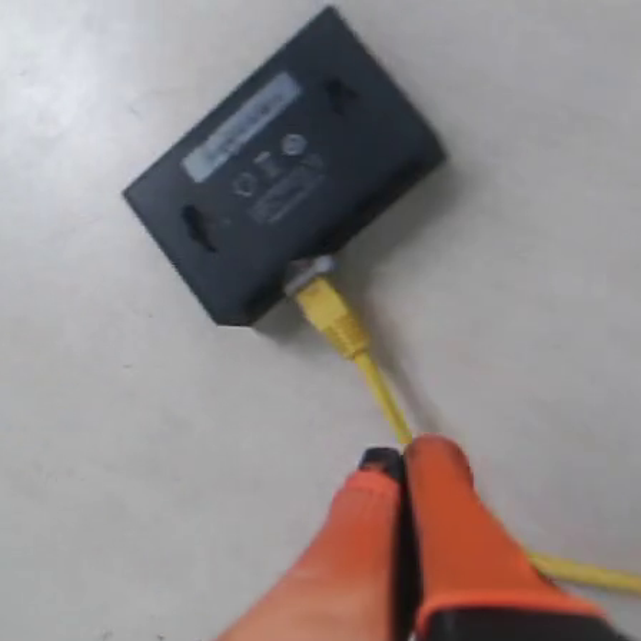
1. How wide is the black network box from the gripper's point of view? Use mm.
55 millimeters
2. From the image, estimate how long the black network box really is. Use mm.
84 millimeters
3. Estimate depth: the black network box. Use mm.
203 millimeters
